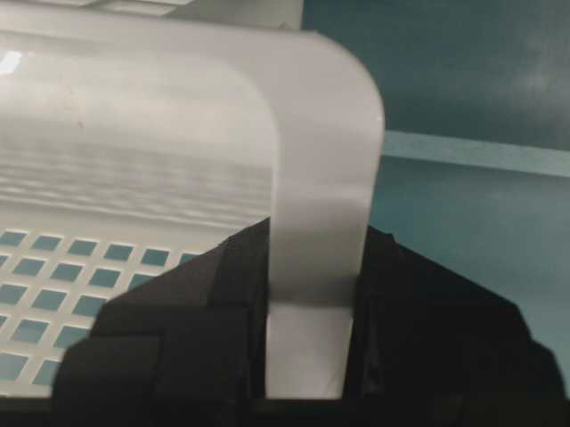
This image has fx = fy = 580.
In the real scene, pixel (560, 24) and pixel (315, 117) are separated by 157 millimetres, point to point.
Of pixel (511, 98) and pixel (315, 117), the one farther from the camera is pixel (511, 98).
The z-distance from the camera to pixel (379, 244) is 129 millimetres.
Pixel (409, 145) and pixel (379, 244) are 128 millimetres apart.
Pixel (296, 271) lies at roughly 119 millimetres from the camera.
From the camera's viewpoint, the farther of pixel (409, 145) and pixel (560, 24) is pixel (409, 145).
